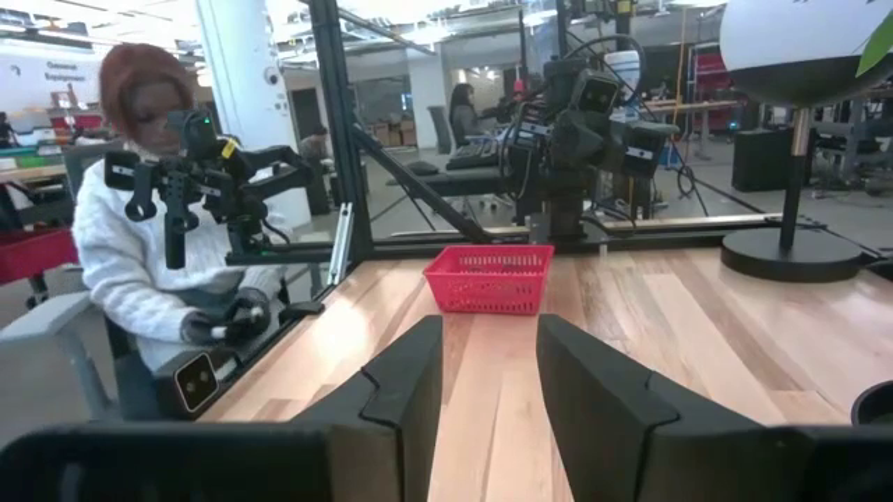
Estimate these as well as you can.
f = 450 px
the red basket located at (484,278) distance along gripper axis - 39.9 centimeters
